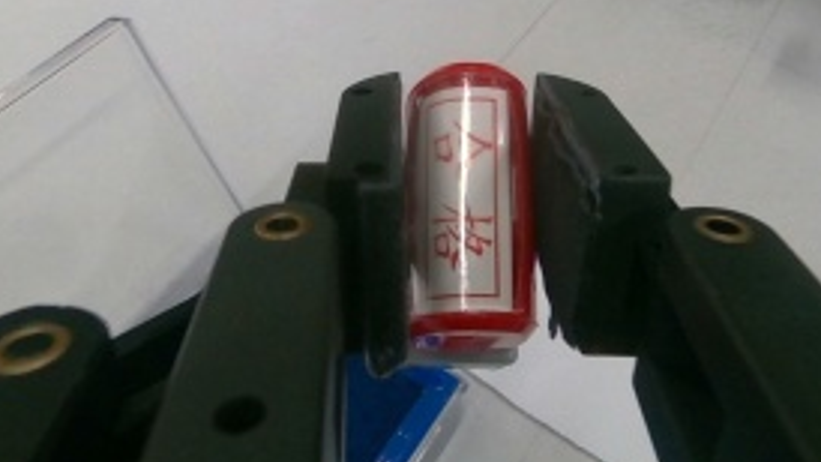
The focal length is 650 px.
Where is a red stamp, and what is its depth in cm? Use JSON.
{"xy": [468, 199], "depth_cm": 10.4}
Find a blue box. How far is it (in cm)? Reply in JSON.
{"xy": [394, 430], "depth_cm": 18.8}
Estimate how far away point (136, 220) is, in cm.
23.3
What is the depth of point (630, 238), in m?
0.09
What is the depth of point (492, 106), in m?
0.11
